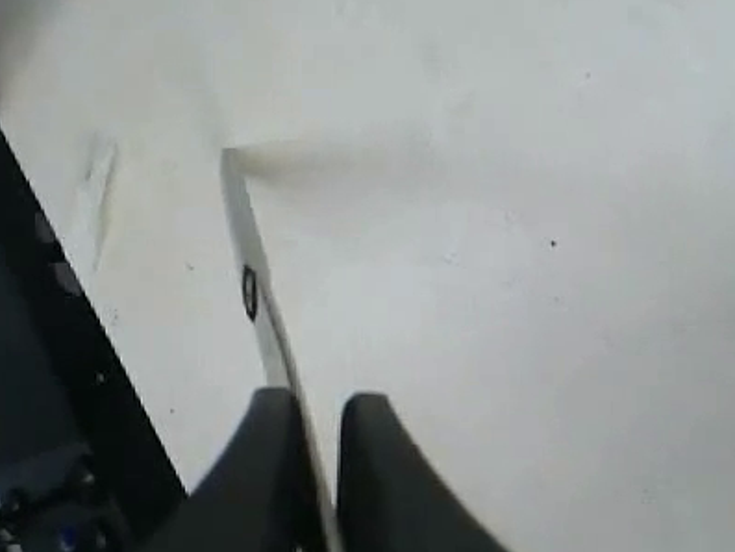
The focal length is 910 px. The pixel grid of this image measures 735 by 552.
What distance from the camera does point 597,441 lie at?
0.709 feet

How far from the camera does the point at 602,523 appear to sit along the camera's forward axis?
220 mm

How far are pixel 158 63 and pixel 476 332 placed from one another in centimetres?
12.7

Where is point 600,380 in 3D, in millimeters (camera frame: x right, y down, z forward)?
(52, 23, 212)

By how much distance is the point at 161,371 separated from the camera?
0.989ft

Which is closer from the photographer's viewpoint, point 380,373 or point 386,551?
point 386,551

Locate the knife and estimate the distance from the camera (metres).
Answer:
[260, 286], 0.267 metres

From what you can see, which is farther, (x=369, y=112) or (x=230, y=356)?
(x=230, y=356)

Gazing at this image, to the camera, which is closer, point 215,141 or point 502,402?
point 502,402

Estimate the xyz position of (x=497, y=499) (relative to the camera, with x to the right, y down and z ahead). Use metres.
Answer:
(0.032, 0.056, 0.236)

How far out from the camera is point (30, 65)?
307 mm

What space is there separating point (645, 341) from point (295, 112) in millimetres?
107

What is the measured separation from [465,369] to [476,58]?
0.08 meters

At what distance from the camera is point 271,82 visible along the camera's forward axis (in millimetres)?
248

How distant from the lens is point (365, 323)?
24.7 centimetres

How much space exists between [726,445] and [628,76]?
0.08 m

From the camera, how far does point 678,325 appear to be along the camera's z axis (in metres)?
0.20

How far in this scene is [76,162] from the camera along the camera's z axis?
0.30 meters
